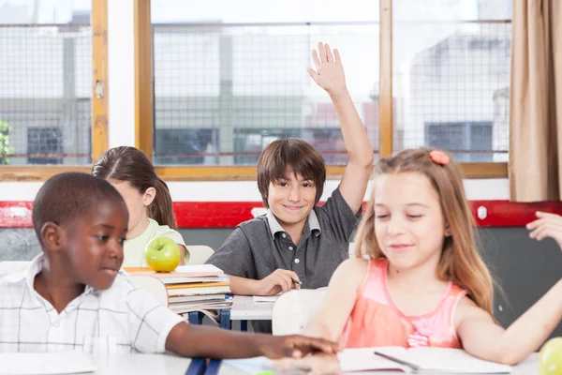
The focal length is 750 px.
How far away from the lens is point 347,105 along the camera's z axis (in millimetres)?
2682

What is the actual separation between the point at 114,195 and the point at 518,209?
9.81 feet

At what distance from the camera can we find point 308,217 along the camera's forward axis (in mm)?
2832

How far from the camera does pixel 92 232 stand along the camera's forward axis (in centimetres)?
149

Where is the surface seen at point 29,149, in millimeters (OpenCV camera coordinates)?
(-1416, -214, 4215)

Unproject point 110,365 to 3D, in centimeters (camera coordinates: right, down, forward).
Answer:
(-31, 32, 136)

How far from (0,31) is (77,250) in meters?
3.11

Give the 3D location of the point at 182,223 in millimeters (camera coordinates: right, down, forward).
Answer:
(-535, 195, 4055)

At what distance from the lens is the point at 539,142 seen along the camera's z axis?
385 cm

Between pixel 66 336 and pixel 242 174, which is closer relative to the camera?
pixel 66 336

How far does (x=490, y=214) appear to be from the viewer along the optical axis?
4047mm

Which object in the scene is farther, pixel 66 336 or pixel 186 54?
pixel 186 54

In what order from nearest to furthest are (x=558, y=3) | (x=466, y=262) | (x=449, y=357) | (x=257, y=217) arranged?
1. (x=449, y=357)
2. (x=466, y=262)
3. (x=257, y=217)
4. (x=558, y=3)

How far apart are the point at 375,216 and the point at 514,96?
93.3 inches

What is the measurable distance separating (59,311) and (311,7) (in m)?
2.97

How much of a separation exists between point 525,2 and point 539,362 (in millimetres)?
3021

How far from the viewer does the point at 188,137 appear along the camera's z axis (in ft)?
13.8

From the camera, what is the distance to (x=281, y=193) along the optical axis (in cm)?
280

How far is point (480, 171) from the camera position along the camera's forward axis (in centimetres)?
414

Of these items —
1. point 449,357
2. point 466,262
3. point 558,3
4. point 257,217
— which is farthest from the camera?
point 558,3

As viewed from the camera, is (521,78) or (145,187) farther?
(521,78)

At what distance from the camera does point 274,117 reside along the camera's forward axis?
4188mm

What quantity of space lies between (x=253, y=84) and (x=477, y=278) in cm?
263
